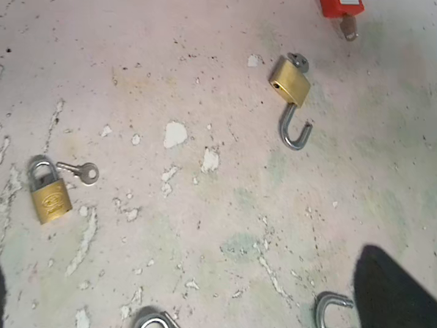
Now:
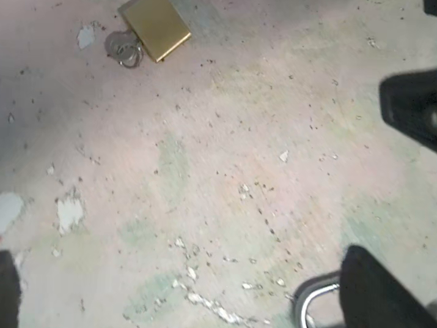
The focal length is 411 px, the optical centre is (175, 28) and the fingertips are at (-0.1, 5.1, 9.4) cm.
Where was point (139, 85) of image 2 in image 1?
[271, 109]
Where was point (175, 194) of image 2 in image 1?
[271, 188]
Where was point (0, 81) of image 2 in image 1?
[199, 55]
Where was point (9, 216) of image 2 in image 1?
[176, 140]
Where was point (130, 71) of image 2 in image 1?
[269, 97]
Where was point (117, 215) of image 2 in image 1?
[236, 179]
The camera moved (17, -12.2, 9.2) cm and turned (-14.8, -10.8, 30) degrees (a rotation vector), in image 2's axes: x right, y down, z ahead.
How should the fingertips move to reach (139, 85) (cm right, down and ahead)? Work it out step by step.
In image 1: (271, 109)
Lens distortion: small
Without the rotation = (271, 109) rotated by (14.8, 10.8, -30) degrees = (356, -76)
Parallax in x = 356 − 139 = 217 px
Pixels from centre = 356 − 175 = 181 px
Depth = (focal length × move right − pixels from centre × move ahead) / parallax = (411 × 17 − 181 × 9.2) / 217 = (6987 − 1665.2) / 217 = 5321.8 / 217 = 24.5 cm
Right of the camera ≈ -2.1 cm
Down from the camera ≈ 3.2 cm
From the fingertips = (right, down, depth) − fingertips = (-2.1, 3.2, 24.5) − (-0.1, 5.1, 9.4) = (-2.0, -1.9, 15.1) cm
Would closing now pinch that exact spot? no
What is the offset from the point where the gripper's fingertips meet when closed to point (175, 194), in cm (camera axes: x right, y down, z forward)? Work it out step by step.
In image 1: (271, 188)
Lens distortion: small
Without the rotation = (271, 188) rotated by (14.8, 10.8, -30) degrees = (391, -4)
Parallax in x = 391 − 175 = 216 px
Pixels from centre = 391 − 175 = 216 px
Depth = (focal length × move right − pixels from centre × move ahead) / parallax = (411 × 17 − 216 × 9.2) / 216 = (6987 − 1987.2) / 216 = 4999.8 / 216 = 23.1 cm
Right of the camera ≈ 0.0 cm
Down from the camera ≈ 8.7 cm
From the fingertips = (right, down, depth) − fingertips = (0.0, 8.7, 23.1) − (-0.1, 5.1, 9.4) = (0.1, 3.6, 13.7) cm
Would closing now pinch that exact spot? no
